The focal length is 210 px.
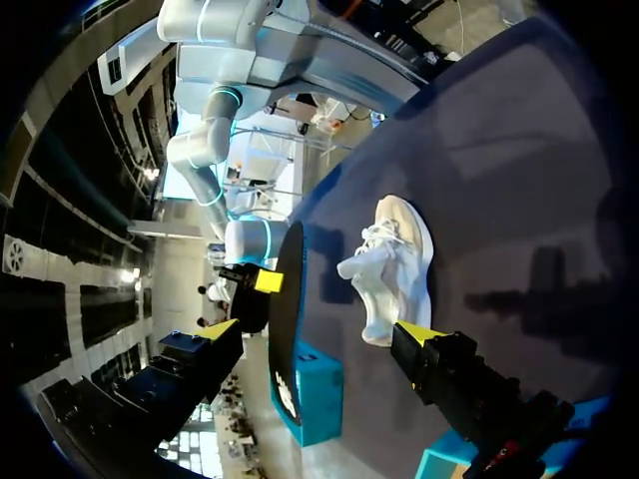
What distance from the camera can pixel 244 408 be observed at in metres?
5.242

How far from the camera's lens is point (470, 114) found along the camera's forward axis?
0.255m

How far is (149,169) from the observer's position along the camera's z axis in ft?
15.519

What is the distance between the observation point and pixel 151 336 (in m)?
4.996

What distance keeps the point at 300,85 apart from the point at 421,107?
1.675 ft

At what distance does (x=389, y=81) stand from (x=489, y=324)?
0.836 m

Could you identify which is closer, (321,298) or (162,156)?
(321,298)

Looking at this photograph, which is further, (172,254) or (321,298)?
(172,254)

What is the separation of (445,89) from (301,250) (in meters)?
0.450

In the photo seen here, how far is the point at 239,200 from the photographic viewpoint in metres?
3.895

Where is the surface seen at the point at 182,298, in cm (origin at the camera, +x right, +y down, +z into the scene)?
(-452.5, 182.3, 585.8)

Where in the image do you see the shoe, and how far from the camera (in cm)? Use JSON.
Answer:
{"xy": [398, 261], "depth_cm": 32.0}

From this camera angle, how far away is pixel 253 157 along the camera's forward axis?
339.7cm

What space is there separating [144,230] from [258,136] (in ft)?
16.001

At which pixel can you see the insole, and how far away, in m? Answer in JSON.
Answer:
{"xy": [288, 315], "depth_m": 0.209}

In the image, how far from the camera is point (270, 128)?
3.368 meters

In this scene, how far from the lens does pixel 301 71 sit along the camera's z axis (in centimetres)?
53.7

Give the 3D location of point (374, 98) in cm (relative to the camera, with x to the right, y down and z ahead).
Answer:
(22.5, -57.3, 66.1)

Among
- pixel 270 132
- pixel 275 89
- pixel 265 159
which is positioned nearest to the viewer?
pixel 275 89
